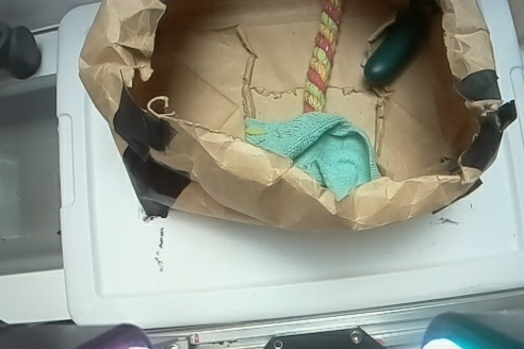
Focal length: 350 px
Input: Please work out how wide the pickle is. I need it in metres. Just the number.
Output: 0.03
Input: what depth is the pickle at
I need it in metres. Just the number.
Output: 0.28
